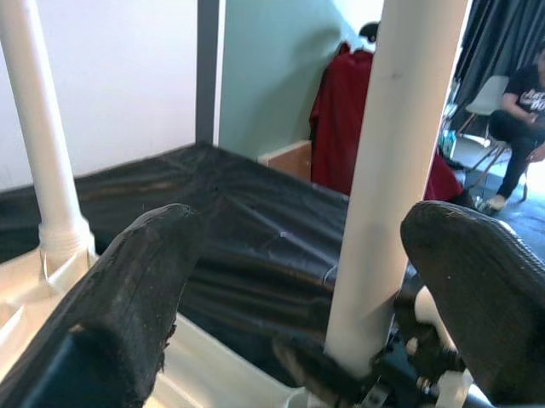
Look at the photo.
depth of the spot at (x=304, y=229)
about 61 cm
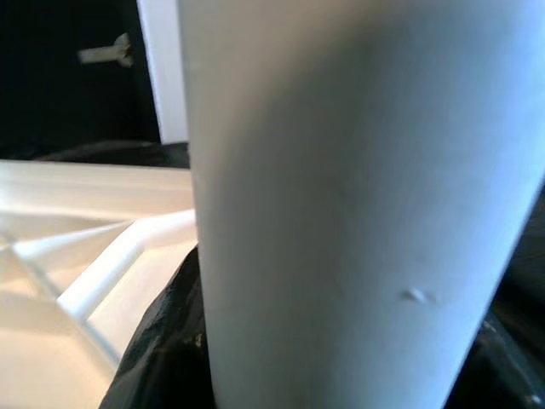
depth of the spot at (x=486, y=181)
about 5 cm
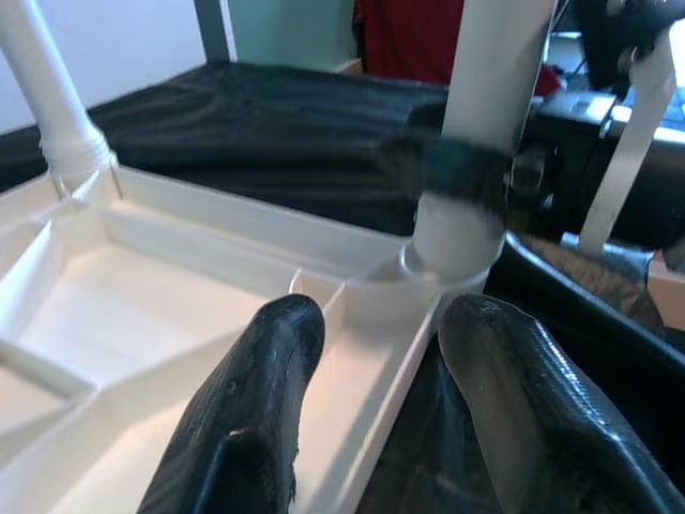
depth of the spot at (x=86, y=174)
about 35 cm
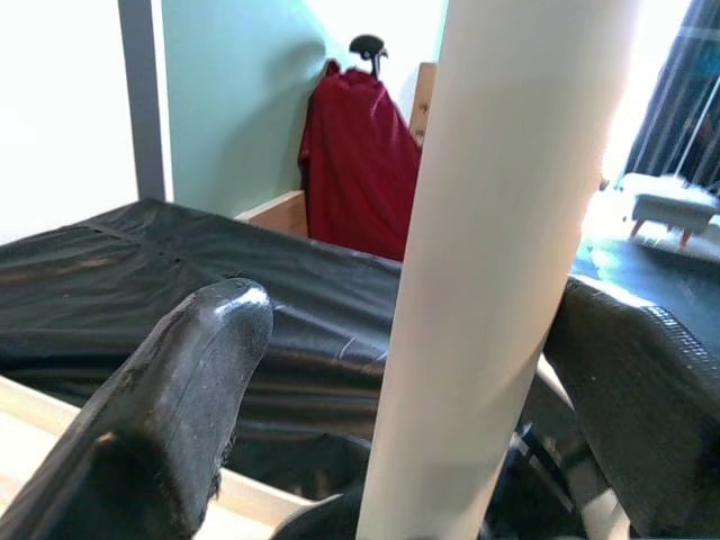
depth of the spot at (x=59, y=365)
about 43 cm
